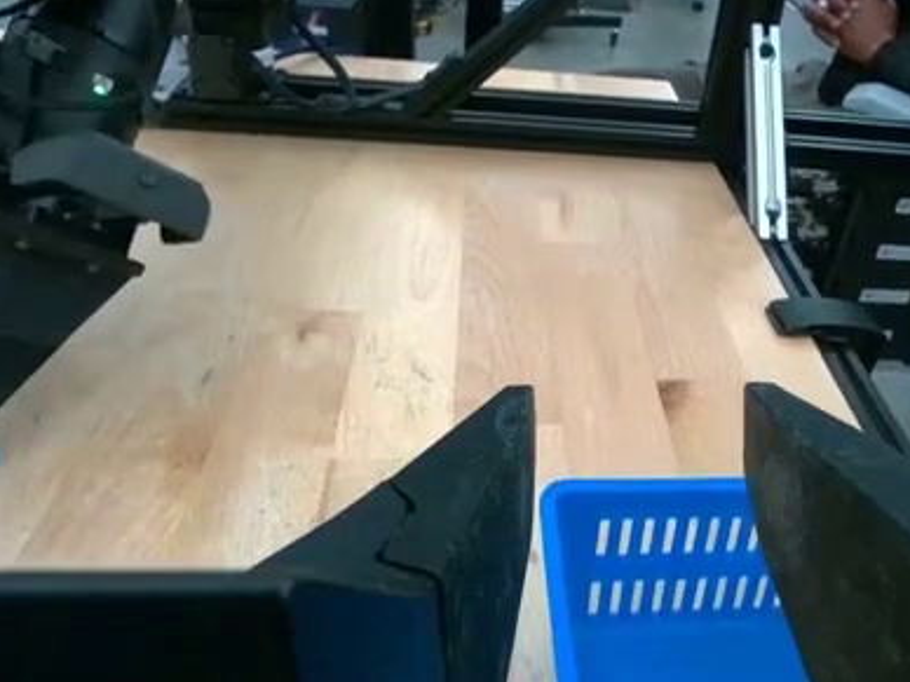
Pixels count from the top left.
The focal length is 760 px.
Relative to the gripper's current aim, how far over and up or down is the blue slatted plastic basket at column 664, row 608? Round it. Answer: right by 2 centimeters and down by 13 centimeters
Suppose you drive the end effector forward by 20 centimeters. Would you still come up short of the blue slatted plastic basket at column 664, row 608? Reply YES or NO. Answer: NO
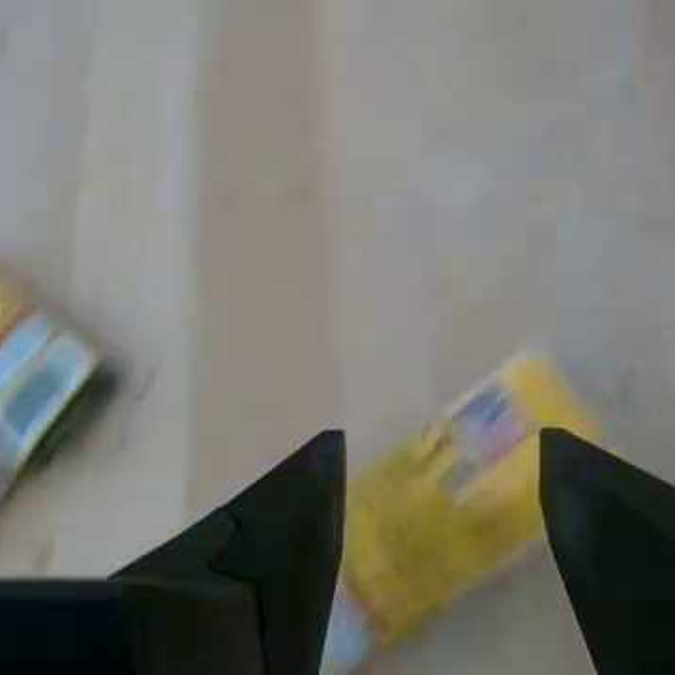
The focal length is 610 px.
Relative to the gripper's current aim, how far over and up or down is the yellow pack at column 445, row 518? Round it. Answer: right by 0 centimeters and down by 3 centimeters
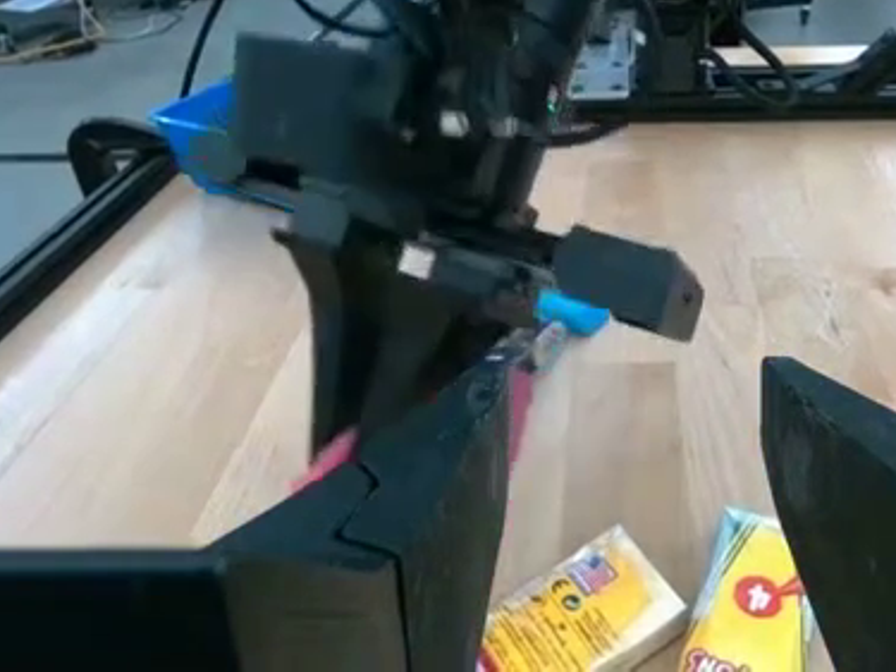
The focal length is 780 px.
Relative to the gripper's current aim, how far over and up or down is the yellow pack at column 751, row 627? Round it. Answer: right by 5 centimeters and down by 13 centimeters
